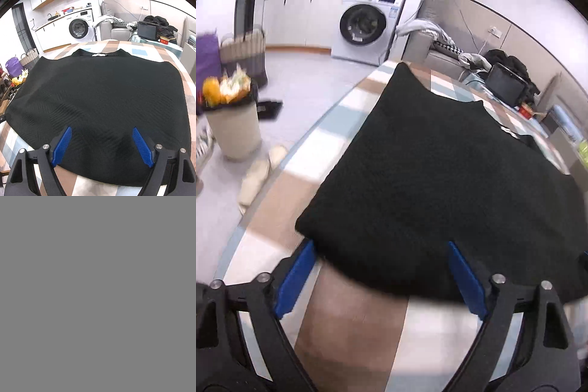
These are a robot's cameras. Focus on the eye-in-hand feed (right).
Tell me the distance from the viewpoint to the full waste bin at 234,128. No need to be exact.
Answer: ~573 mm
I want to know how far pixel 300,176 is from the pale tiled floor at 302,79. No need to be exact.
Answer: ~1904 mm
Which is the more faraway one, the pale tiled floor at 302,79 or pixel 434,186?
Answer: the pale tiled floor at 302,79
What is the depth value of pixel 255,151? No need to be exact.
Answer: ~810 mm
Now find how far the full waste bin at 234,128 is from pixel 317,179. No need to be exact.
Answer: ~818 mm
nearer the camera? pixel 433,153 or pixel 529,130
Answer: pixel 433,153
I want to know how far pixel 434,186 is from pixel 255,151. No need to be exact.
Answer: ~1044 mm
